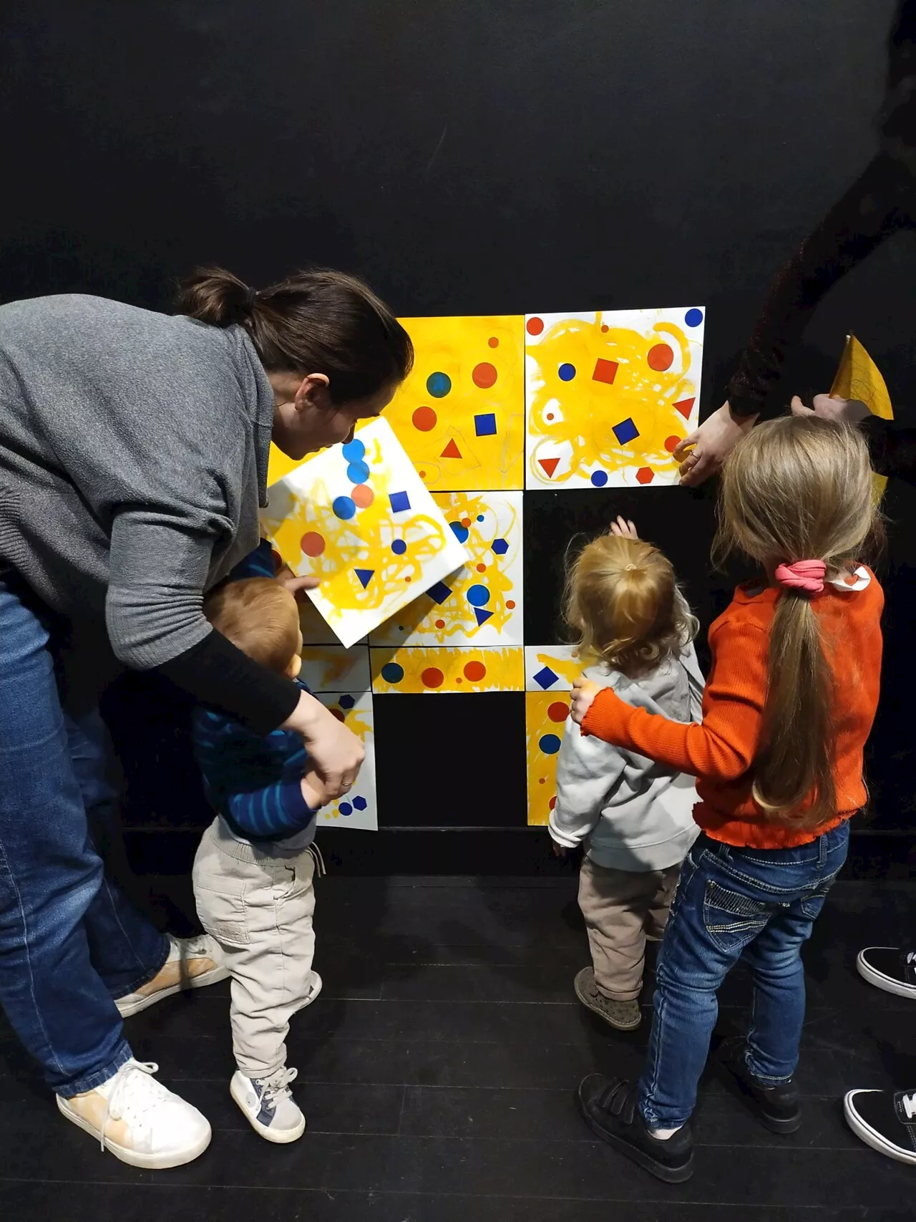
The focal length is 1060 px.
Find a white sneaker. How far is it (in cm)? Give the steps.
Position in the image: (139, 1119)
Opposite edges: (58, 1095), (207, 1145)
Size in the image = sqrt((207 - 58)^2 + (1145 - 1095)^2) = 157 px
Physical size: about 22.6 cm
Depth = focal length * physical size / size in the image = 1060 * 22.6 / 157 = 152.6 cm
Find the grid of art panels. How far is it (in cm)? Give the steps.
Position in the image: (482, 487)
Opposite edges: (354, 824), (603, 314)
Size in the image = sqrt((603 - 354)^2 + (824 - 314)^2) = 568 px
Physical size: about 93.6 cm
Depth = focal length * physical size / size in the image = 1060 * 93.6 / 568 = 174.7 cm
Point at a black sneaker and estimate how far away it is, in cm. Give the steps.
Position in the image: (632, 1130)
Opposite edges: (579, 1083), (690, 1175)
Size in the image = sqrt((690 - 579)^2 + (1175 - 1083)^2) = 144 px
Physical size: about 20.5 cm
Depth = focal length * physical size / size in the image = 1060 * 20.5 / 144 = 150.9 cm
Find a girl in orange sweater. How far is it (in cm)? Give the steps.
Position in the image: (756, 784)
Opposite edges: (677, 1180), (824, 423)
Size in the image = sqrt((824 - 677)^2 + (1180 - 423)^2) = 771 px
Physical size: about 95.0 cm
Depth = focal length * physical size / size in the image = 1060 * 95.0 / 771 = 130.6 cm
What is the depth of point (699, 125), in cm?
156.5
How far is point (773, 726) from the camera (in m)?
1.261
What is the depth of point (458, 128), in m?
1.585
